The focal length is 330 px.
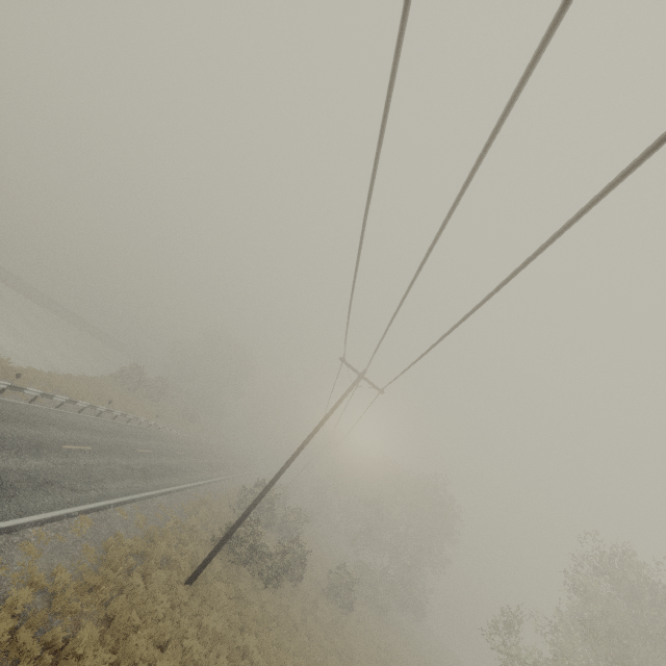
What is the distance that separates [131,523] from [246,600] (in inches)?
253

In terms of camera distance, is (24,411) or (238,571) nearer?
(24,411)

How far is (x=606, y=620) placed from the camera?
1533cm

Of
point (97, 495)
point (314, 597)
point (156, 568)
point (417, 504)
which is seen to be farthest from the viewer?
point (417, 504)

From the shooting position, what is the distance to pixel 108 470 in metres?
17.1

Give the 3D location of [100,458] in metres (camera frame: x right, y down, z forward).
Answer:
(-12.30, 6.63, 17.61)

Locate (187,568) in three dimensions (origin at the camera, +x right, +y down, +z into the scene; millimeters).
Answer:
(-6311, 10247, 14477)

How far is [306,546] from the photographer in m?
23.7

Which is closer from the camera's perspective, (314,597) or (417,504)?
(314,597)

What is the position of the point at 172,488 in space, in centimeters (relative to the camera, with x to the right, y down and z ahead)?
(-1051, 1017, 2177)

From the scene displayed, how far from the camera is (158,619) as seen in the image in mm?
11422

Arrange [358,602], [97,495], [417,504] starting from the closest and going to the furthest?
1. [97,495]
2. [358,602]
3. [417,504]

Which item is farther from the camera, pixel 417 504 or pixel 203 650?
pixel 417 504

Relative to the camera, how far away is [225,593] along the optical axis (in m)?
15.5

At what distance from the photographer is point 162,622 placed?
36.6 ft

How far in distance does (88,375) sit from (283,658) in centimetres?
3057

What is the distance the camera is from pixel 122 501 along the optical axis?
15805mm
